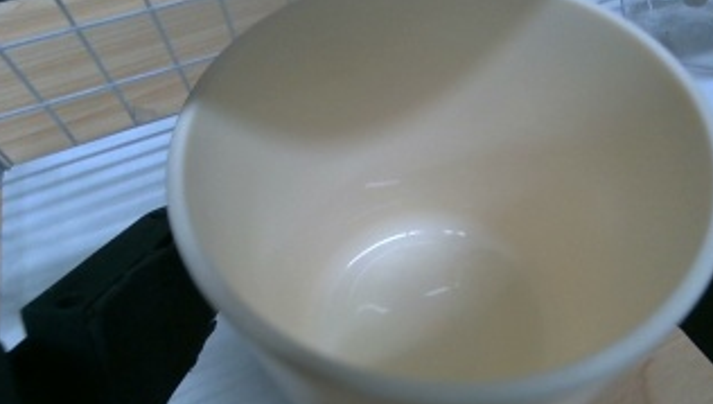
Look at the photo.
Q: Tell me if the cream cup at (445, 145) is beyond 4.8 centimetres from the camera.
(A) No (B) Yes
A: (B)
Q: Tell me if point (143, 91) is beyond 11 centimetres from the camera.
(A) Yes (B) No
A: (A)
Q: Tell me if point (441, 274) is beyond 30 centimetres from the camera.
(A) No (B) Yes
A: (A)
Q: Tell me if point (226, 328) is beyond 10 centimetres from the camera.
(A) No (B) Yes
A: (B)
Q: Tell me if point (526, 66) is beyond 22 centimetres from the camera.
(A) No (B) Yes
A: (A)
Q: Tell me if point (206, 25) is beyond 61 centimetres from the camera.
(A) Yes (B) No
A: (B)
